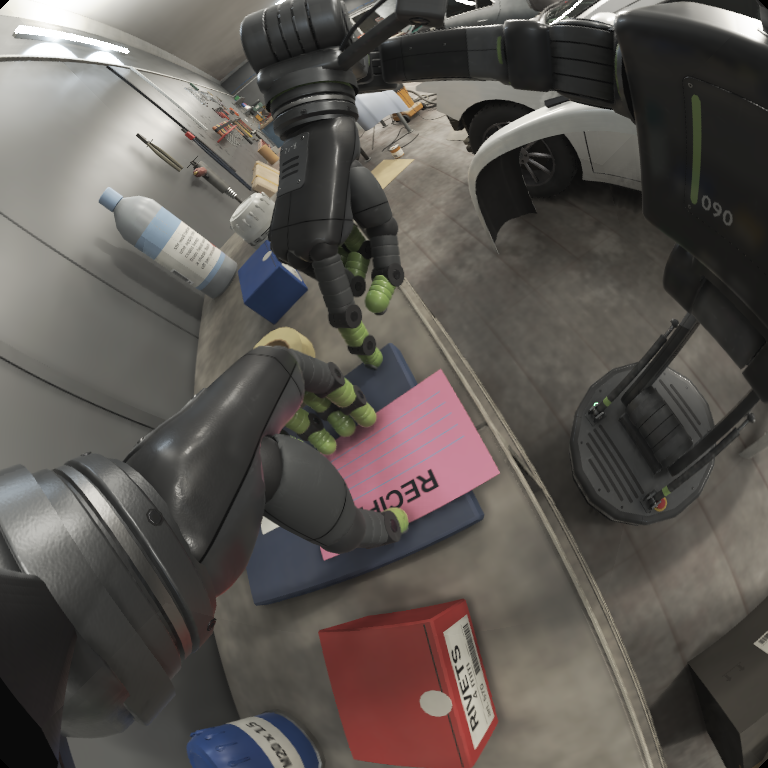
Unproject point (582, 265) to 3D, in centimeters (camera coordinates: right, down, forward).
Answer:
(97.7, -58.3, 131.2)

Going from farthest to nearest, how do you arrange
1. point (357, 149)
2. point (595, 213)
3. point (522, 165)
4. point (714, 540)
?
point (522, 165) > point (595, 213) > point (714, 540) > point (357, 149)

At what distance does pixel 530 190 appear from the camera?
1571 mm

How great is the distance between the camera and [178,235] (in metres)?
0.425

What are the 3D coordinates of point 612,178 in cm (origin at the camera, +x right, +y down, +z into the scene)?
(114.6, -103.0, 110.3)

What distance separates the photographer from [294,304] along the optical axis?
36.4 cm

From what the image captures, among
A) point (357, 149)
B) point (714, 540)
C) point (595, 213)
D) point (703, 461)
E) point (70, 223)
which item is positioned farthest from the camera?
point (595, 213)

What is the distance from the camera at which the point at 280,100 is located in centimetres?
14.3

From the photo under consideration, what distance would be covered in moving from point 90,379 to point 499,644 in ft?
1.555

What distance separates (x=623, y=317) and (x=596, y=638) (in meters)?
1.441

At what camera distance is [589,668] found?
0.321ft

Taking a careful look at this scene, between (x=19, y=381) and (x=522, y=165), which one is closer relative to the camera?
(x=19, y=381)

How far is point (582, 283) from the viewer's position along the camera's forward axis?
128.3 cm

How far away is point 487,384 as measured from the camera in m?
1.374

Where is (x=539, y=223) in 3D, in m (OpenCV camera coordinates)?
(0.885, -0.913, 1.539)

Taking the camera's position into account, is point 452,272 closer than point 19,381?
No

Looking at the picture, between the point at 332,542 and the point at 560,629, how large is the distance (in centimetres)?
13.3

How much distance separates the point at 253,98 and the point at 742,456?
12047mm

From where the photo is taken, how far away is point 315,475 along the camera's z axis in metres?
0.098

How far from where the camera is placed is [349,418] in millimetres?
213

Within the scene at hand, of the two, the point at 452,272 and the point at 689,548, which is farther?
the point at 452,272

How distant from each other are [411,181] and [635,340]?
2196mm

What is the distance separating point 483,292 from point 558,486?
101.2 cm
